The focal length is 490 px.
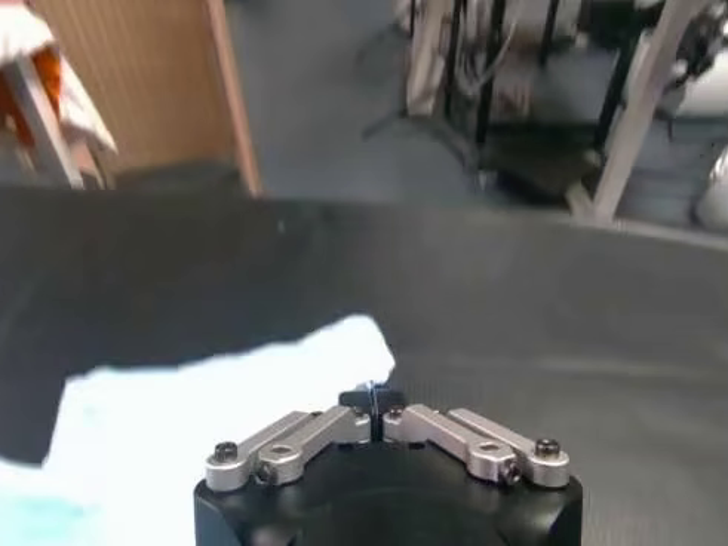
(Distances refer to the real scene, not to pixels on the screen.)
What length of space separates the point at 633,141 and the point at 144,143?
5.134ft

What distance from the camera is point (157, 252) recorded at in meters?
0.326

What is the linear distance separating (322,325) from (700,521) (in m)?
0.190

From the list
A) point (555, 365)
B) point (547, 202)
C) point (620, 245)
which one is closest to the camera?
point (555, 365)

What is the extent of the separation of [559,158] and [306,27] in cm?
234.9

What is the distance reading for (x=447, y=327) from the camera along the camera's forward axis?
0.273 meters

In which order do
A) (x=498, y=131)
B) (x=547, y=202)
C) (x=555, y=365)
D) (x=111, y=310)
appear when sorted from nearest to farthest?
(x=555, y=365)
(x=111, y=310)
(x=547, y=202)
(x=498, y=131)

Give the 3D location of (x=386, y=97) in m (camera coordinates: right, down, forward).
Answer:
(0.113, -0.912, 2.553)

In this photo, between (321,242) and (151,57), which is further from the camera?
(151,57)

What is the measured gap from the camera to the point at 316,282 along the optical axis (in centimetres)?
30.1

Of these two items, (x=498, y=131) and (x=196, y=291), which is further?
(x=498, y=131)

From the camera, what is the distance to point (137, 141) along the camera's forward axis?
1.691m

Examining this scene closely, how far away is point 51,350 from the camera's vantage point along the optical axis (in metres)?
0.265

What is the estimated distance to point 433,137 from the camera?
7.095ft

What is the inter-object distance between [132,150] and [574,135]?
1.742 metres

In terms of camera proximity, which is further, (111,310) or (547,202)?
(547,202)

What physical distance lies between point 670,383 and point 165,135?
70.81 inches

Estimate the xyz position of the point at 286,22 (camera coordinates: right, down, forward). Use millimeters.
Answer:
(-567, -1825, 3561)

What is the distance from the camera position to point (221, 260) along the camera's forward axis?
1.047 ft

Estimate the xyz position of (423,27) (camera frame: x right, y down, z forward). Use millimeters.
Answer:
(264, -1101, 2210)

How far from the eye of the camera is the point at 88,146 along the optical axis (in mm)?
1057

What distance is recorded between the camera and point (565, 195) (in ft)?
5.632

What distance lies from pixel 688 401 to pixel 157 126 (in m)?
1.797
